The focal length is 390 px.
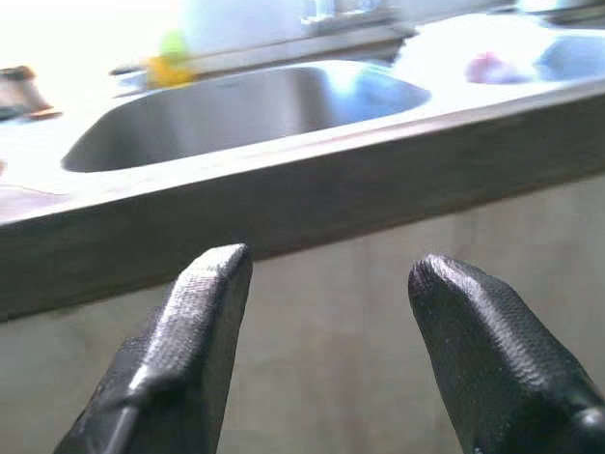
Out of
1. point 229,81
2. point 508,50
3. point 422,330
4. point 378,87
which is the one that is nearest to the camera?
point 422,330

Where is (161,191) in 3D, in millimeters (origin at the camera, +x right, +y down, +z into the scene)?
(-108, -27, 302)

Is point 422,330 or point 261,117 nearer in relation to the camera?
point 422,330

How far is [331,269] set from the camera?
0.39m

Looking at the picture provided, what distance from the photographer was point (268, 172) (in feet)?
1.02

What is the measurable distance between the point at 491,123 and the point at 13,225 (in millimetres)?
389

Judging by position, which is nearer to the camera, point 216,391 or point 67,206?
point 216,391

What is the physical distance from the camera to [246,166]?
313 millimetres

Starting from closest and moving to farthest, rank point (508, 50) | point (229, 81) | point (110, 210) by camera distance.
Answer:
point (110, 210) → point (508, 50) → point (229, 81)

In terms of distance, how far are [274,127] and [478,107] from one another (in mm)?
528

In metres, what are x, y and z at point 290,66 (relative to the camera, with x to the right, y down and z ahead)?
(-0.022, -0.311, 0.757)

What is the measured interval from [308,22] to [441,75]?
36.5 centimetres

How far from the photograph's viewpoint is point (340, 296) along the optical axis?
416 mm

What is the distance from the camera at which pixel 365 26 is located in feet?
2.65

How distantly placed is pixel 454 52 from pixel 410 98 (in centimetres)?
8.0

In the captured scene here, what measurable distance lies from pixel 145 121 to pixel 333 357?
0.54 m

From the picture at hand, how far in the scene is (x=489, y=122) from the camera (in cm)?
32.9

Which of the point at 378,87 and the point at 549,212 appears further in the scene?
the point at 378,87

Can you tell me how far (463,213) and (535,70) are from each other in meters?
0.27

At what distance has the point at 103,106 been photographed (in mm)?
662

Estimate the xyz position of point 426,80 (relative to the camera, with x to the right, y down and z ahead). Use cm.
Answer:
(15.3, -17.9, 47.9)

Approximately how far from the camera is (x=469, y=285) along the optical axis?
0.08 metres

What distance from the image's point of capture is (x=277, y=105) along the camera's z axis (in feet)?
2.60
